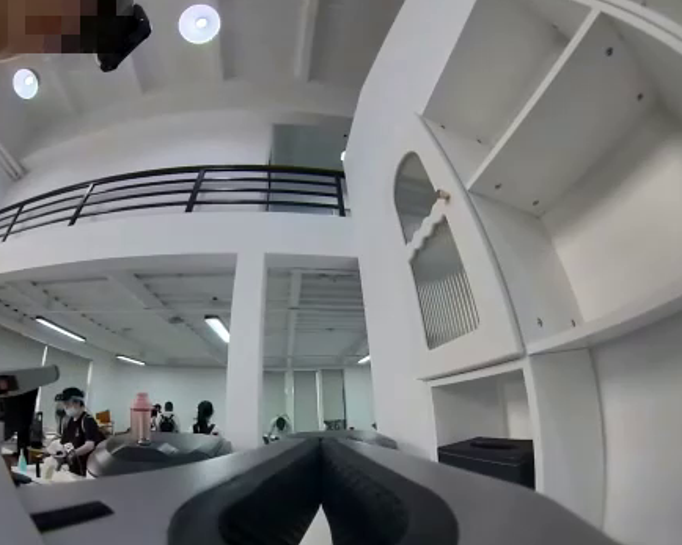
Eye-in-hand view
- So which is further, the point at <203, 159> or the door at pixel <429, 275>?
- I think the point at <203, 159>.
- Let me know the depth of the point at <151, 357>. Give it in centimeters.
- Estimated at 433.7 cm.
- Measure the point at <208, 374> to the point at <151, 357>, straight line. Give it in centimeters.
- My estimate is 145.6 cm.
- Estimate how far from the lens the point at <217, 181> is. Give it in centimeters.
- The point at <217, 181> sits about 240.3 cm away.
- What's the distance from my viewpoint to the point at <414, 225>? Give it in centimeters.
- 64.5 cm, roughly.
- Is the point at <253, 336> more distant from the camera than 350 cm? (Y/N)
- N
